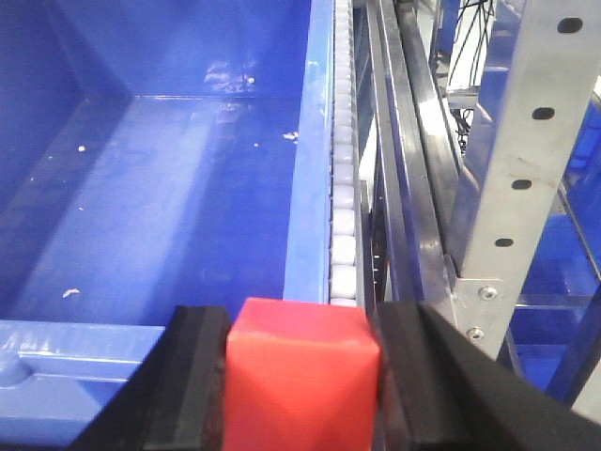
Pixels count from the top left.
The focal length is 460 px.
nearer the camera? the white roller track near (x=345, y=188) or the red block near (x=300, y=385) The red block is closer to the camera.
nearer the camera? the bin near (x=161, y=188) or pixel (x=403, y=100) The bin near (x=161, y=188) is closer to the camera.
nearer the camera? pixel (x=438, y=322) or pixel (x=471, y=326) Pixel (x=438, y=322) is closer to the camera.
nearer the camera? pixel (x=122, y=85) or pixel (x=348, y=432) Pixel (x=348, y=432) is closer to the camera.
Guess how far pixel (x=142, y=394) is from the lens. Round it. It's roughly 8 cm from the lens.
